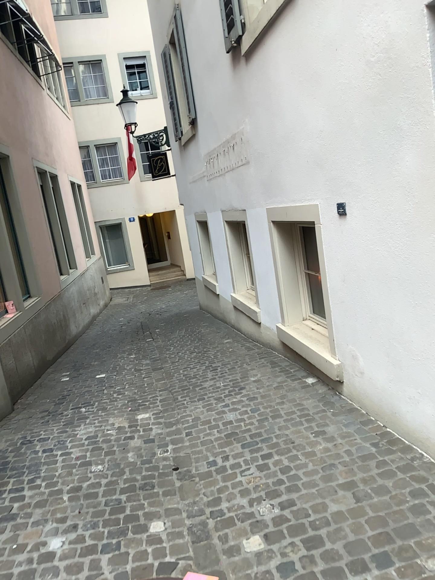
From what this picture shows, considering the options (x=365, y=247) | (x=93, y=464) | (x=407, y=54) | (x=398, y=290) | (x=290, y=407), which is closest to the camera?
(x=407, y=54)

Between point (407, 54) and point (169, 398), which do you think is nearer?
point (407, 54)

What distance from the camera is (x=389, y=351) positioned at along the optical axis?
279 cm

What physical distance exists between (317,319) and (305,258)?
570 mm

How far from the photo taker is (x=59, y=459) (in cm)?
332

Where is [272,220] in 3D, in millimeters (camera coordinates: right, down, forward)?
(548, -632, 4789)

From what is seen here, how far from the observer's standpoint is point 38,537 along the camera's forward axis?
2.47 metres

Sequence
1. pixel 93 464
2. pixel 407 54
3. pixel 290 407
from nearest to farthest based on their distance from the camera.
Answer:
pixel 407 54, pixel 93 464, pixel 290 407

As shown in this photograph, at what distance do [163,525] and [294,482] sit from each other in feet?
2.38

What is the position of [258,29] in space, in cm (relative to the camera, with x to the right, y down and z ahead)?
(33, -200, 381)

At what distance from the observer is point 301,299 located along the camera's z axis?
4.57 meters

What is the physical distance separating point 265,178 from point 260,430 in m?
2.28

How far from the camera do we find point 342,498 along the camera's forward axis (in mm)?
2391

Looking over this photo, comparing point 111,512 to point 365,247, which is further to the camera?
point 365,247

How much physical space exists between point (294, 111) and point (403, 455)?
2348 mm

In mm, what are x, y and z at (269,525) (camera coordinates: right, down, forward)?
(254, 1154, 2309)

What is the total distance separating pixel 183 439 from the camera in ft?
11.1

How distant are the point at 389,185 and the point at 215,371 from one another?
9.85ft

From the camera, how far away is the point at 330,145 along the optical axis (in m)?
3.01

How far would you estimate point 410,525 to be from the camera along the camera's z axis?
212 cm

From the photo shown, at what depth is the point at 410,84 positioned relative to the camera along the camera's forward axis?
214cm

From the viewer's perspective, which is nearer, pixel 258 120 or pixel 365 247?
pixel 365 247

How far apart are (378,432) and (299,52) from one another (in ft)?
8.13
